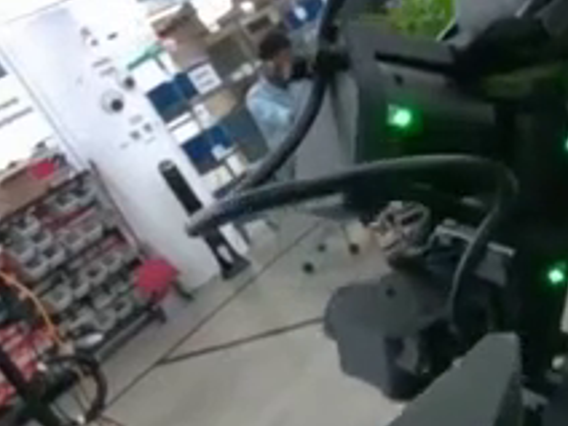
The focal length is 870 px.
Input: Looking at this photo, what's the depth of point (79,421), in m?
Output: That's 3.99m.
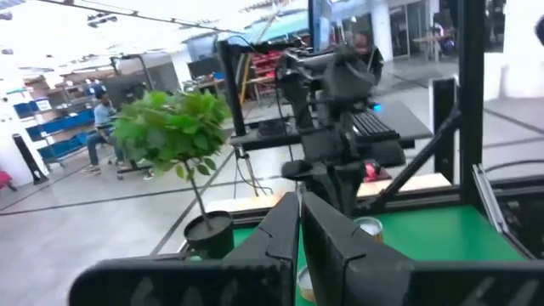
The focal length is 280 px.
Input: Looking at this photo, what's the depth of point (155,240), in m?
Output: That's 2.34m.
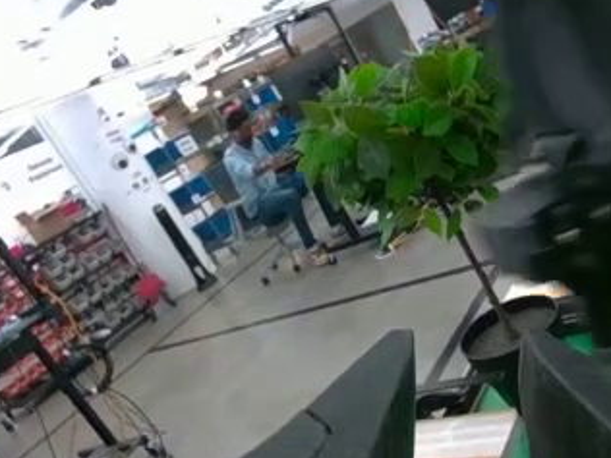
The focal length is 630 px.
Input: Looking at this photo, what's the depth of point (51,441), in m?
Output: That's 3.92m.
